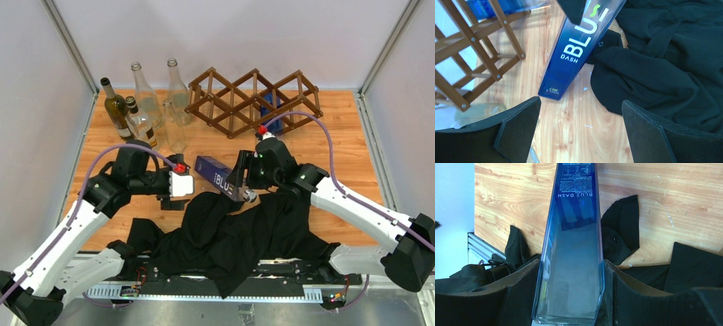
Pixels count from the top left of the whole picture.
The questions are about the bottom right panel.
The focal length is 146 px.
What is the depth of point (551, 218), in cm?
15.9
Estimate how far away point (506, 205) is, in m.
0.461
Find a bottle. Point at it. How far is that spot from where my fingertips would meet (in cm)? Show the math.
Where the fingertips would meet: pixel (571, 262), depth ≈ 14.9 cm
Bottle: pixel (574, 241), depth ≈ 14.4 cm
Ahead = object depth - fingertip depth = 14.4 - 14.9 = -0.5 cm
Right of the fingertips ≈ 0.3 cm
Down from the fingertips ≈ -2.2 cm
Distance = √(ahead² + right² + down²) = √((-0.5)² + 0.3² + (-2.2)²) = 2.3 cm
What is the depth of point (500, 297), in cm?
6.8
